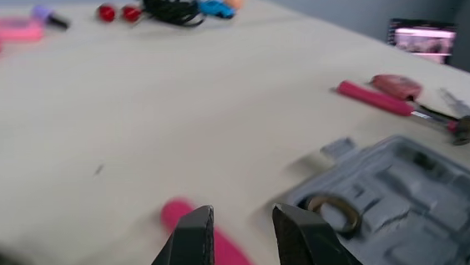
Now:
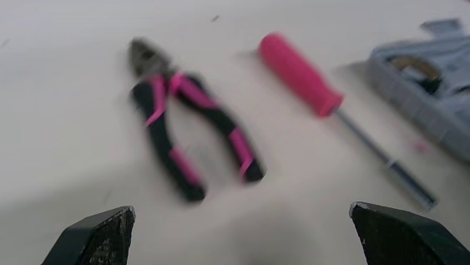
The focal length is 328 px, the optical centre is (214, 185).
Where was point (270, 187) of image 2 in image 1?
out of view
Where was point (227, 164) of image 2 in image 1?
out of view
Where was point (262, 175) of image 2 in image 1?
out of view
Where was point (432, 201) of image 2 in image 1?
out of view
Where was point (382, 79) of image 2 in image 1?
hidden
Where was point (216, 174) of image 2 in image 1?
out of view
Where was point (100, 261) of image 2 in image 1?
on the gripper
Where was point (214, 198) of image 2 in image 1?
out of view
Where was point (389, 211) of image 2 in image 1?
on the gripper
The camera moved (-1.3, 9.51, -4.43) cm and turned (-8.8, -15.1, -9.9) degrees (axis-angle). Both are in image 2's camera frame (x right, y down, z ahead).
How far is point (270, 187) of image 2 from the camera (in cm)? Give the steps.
Same point in image 1: out of view, so can't triangulate
Depth by eye ≈ 17.7 cm
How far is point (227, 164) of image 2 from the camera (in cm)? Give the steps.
Same point in image 1: out of view, so can't triangulate
Depth by eye ≈ 18.4 cm
